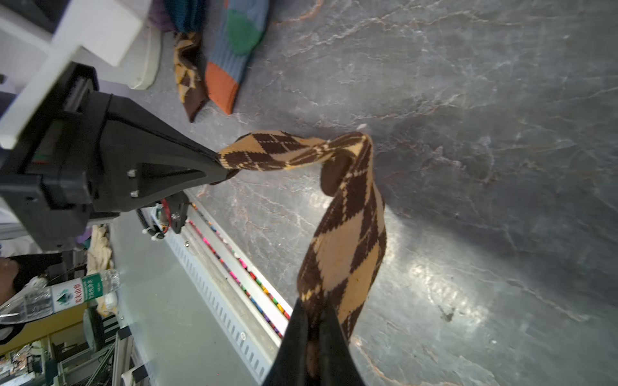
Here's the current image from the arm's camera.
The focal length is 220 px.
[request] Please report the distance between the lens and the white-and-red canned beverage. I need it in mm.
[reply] Not in view
